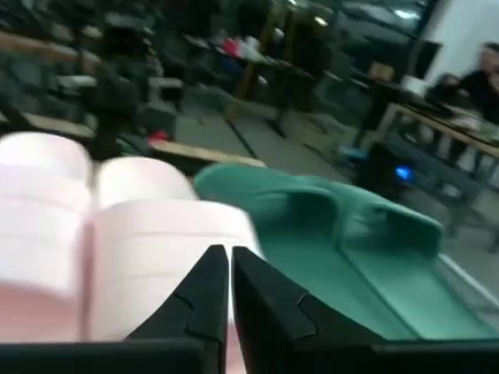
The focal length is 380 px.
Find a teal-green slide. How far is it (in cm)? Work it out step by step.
Pixel: (350, 244)
Opposite edges: (209, 167), (480, 319)
Size in the image = √((480 - 209)² + (319 - 167)²) = 311 px
True size ≈ 23.6 cm
Distance from the camera = focal length × true size / size in the image = 380 × 23.6 / 311 = 28.8 cm
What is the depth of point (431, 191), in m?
3.318
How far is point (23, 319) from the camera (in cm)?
16.0
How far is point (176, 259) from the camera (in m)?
0.175
